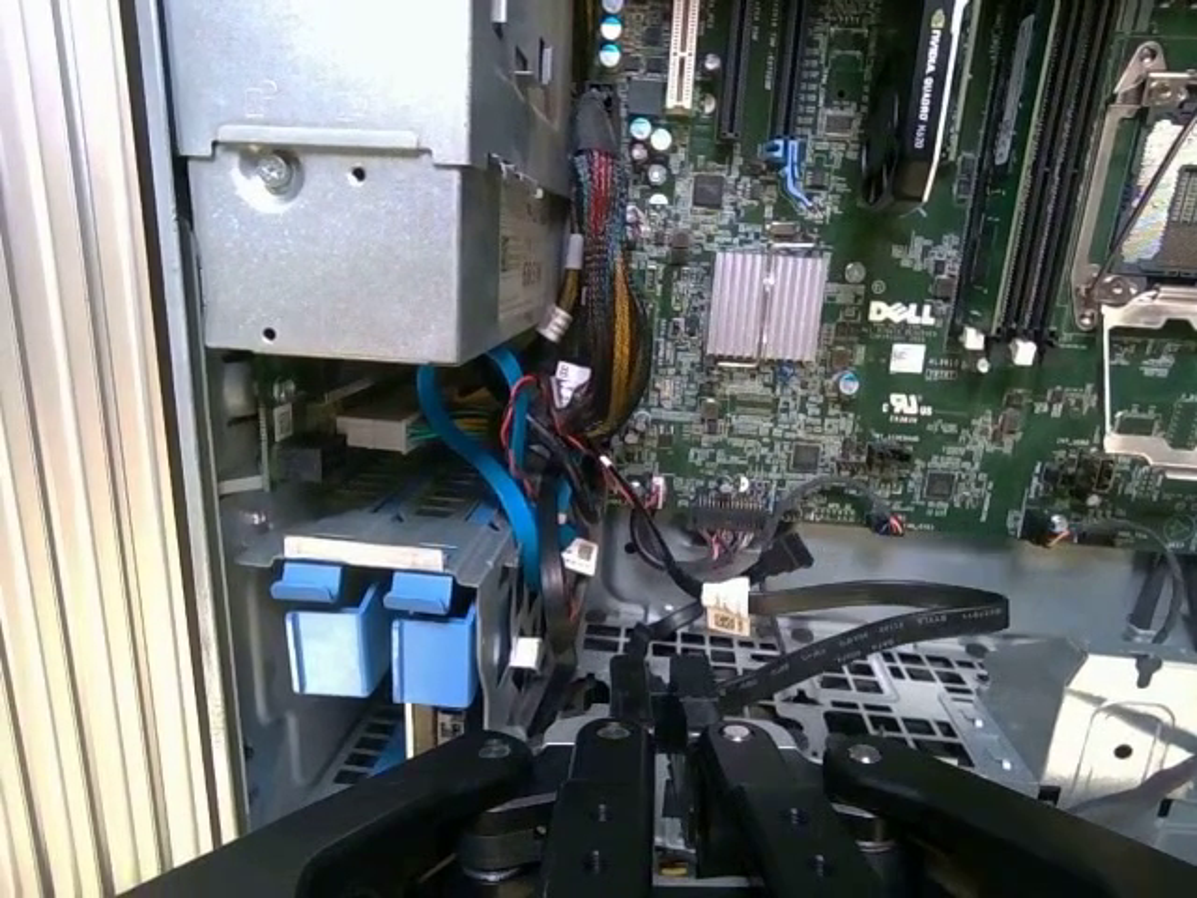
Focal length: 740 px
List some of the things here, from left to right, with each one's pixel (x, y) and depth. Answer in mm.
- silver metal power supply: [376, 180], 160 mm
- black flat cable: [554, 588], 227 mm
- multicolored wire bundle: [610, 335], 233 mm
- black memory slot: [735, 62], 270 mm
- black flat cable: [760, 683], 185 mm
- silver heat sink: [765, 305], 291 mm
- black memory slot: [788, 68], 266 mm
- green computer motherboard: [952, 365], 298 mm
- black memory slot: [977, 232], 275 mm
- black memory slot: [1076, 47], 257 mm
- silver metal bracket: [1143, 85], 263 mm
- silver metal bracket: [1154, 309], 277 mm

